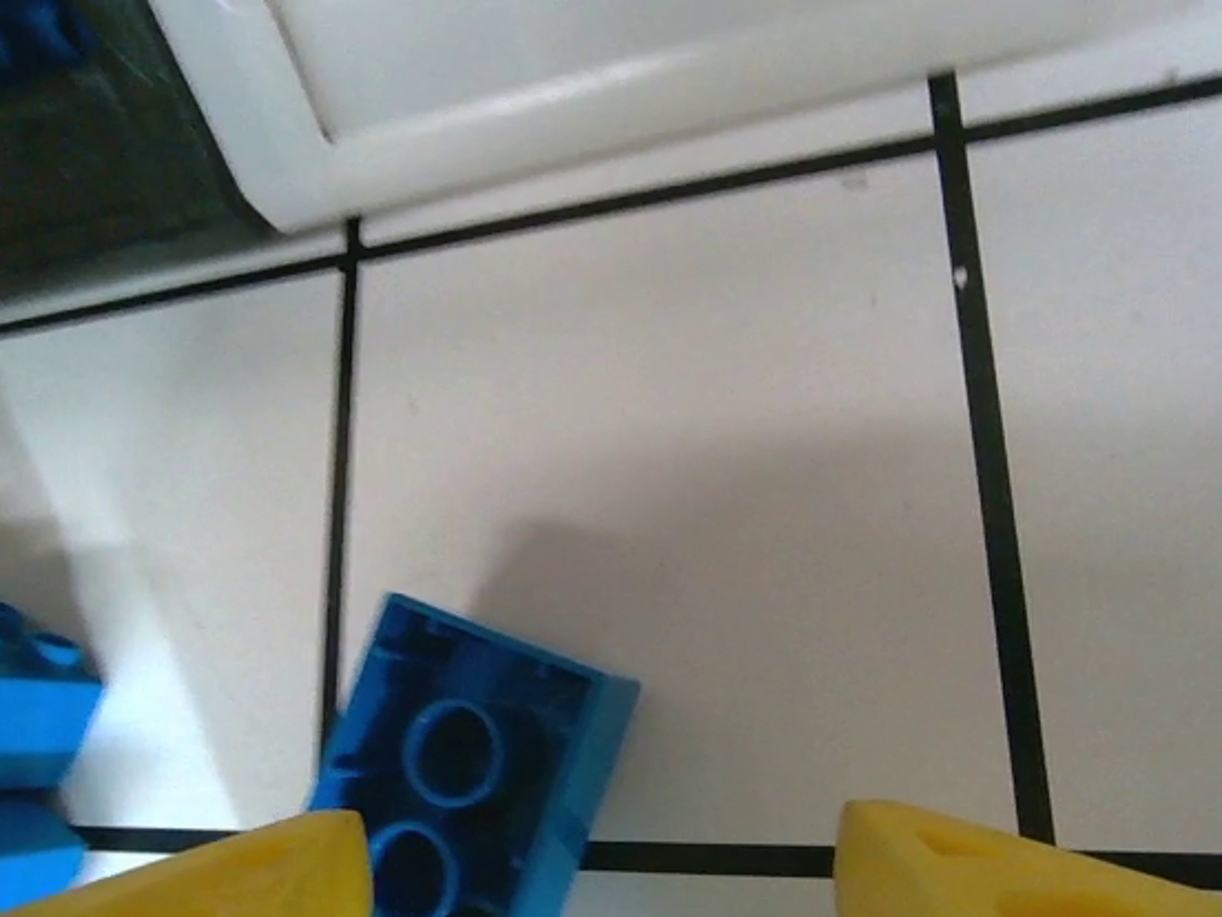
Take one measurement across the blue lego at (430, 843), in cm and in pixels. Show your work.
True size: about 3.5 cm
Edge pixels: (310, 801), (567, 891)
Size in pixels = sqrt((567 - 310)^2 + (891 - 801)^2) = 272 px
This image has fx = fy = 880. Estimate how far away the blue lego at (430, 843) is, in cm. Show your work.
Depth = focal length * true size / size in pixels = 880 * 3.5 / 272 = 11.3 cm
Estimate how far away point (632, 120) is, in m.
0.112
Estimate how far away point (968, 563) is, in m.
0.114
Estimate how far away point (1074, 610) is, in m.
0.109
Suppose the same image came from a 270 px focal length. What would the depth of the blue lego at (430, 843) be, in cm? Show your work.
Depth = focal length * true size / size in pixels = 270 * 3.5 / 272 = 3.5 cm
